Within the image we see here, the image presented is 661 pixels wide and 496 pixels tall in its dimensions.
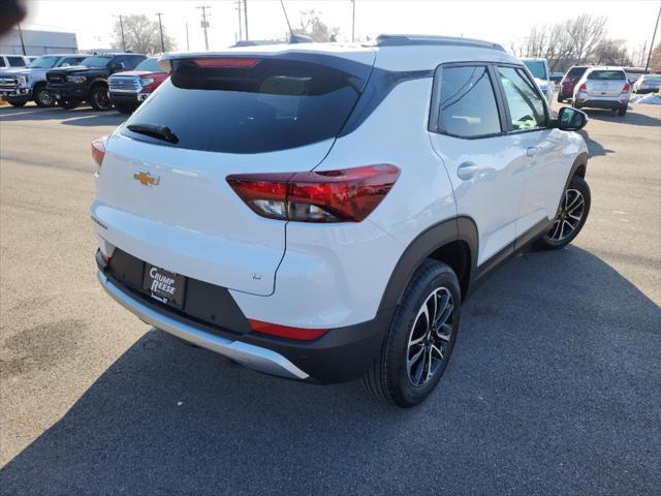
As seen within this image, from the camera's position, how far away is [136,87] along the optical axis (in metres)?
15.3

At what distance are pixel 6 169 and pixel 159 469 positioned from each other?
7788 mm

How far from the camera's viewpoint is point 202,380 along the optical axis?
2986 millimetres

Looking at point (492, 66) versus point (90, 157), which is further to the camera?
point (90, 157)

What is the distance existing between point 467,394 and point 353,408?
2.13ft

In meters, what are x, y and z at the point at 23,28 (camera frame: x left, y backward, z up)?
(0.58, -0.99, 0.42)

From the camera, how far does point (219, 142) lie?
7.47ft

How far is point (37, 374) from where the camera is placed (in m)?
3.01

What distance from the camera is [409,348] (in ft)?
8.77

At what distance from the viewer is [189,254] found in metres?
2.25

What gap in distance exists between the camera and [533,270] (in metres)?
4.64

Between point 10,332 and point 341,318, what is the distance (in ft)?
8.32

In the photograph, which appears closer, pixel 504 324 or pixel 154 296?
pixel 154 296

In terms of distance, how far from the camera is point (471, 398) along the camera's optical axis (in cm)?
287

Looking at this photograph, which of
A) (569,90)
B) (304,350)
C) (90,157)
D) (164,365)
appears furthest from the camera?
(569,90)

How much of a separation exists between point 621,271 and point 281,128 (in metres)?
3.71

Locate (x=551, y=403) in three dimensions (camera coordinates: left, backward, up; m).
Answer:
(-1.20, -2.83, -0.84)

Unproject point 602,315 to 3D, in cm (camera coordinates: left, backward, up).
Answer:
(-198, -379, -49)

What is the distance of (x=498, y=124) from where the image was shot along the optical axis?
10.7 ft

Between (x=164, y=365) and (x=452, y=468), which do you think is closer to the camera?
(x=452, y=468)

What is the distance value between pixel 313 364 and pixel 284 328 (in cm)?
20

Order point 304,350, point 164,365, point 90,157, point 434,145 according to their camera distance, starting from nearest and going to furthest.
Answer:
point 304,350 < point 434,145 < point 164,365 < point 90,157

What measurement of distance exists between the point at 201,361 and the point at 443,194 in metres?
1.75
